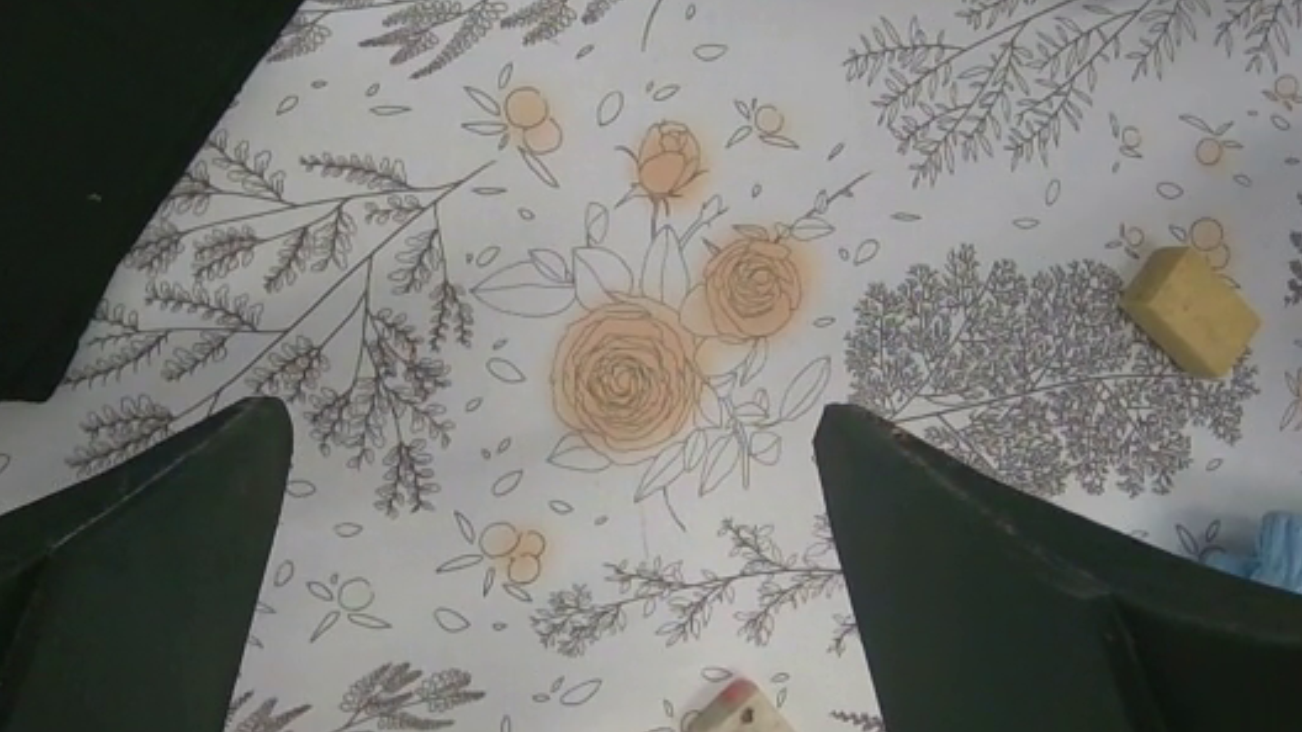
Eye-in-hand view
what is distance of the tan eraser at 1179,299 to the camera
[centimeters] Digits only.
26
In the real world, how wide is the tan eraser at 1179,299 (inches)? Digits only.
1
